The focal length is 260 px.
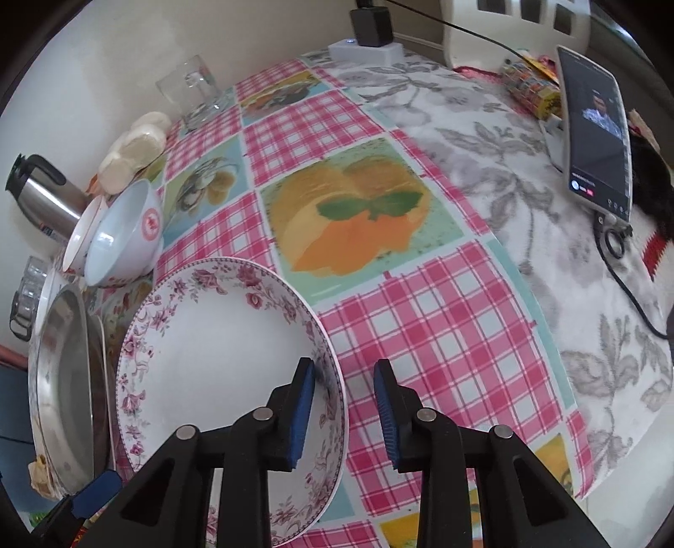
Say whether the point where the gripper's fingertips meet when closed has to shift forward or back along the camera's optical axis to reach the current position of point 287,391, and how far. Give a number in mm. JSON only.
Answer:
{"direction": "back", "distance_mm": 36}

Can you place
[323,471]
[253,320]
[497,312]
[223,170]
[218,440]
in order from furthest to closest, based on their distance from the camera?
[223,170], [253,320], [497,312], [323,471], [218,440]

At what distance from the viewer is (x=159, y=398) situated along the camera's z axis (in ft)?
0.48

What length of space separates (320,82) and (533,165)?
27.5 cm

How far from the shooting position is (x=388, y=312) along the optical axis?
139 millimetres

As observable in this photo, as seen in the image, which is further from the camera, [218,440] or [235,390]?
[235,390]

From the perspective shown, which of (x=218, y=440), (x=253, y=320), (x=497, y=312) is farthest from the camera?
(x=253, y=320)

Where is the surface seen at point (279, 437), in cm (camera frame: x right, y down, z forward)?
(-1.9, 4.2, 6.8)

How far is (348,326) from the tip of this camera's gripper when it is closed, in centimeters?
2.4

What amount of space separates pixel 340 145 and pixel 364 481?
0.792 ft

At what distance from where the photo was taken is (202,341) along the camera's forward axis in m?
0.15

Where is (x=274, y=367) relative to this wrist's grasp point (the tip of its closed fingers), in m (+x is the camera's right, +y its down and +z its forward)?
(-0.038, 0.003, 0.008)

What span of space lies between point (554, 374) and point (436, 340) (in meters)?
0.08

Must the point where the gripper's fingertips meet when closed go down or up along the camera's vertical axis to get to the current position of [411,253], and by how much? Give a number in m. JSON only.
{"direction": "up", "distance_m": 0.062}

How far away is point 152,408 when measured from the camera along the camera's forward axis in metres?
0.14

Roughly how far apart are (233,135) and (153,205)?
14.3 cm

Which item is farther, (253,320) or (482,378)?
(253,320)

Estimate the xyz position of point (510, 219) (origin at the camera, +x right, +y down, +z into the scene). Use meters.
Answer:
(0.112, -0.051, 0.139)

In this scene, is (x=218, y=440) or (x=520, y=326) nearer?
(x=218, y=440)

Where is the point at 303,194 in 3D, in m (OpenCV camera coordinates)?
(-0.029, -0.076, 0.182)

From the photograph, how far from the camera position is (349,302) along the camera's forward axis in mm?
146

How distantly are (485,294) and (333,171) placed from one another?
14.0 centimetres

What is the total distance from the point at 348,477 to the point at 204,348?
121 millimetres

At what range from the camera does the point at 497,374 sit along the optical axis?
0.11 m

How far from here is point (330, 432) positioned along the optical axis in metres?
0.11

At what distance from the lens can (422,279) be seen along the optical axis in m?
0.14

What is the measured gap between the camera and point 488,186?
151mm
